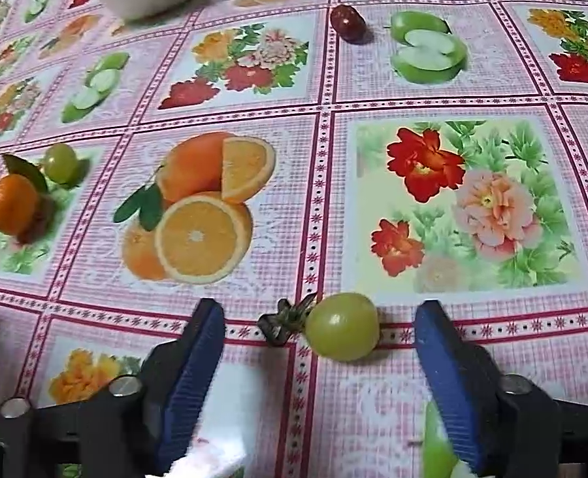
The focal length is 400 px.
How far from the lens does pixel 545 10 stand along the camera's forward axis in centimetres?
21.9

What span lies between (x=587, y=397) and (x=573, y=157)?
0.11 m

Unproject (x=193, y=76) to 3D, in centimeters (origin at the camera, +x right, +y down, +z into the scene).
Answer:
(-7.0, -10.8, 25.1)

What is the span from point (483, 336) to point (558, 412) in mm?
63

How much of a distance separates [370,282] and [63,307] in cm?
13.7

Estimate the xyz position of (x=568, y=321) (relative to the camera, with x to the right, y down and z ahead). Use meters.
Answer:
(0.096, 0.032, 0.117)

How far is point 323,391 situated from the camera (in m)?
0.13

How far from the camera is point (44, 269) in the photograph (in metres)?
0.18

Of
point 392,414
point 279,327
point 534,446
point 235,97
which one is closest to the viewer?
point 534,446

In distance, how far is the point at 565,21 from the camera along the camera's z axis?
0.682 ft

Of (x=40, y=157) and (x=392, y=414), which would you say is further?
(x=40, y=157)

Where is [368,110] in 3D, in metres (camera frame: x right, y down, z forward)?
(0.038, -0.066, 0.197)

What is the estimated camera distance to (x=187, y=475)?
11.5cm

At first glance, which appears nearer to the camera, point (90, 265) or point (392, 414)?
point (392, 414)

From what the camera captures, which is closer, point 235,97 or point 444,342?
point 444,342

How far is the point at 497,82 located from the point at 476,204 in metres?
0.09

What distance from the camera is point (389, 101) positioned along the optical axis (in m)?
0.20

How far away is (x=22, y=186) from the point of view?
0.18 metres

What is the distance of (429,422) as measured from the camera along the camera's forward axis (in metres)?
0.11

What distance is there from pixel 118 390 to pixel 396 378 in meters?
0.09

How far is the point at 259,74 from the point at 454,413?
21.9 centimetres

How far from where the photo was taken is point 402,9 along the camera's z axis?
0.25 meters

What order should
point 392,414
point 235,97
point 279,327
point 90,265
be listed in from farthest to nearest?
point 235,97
point 90,265
point 279,327
point 392,414
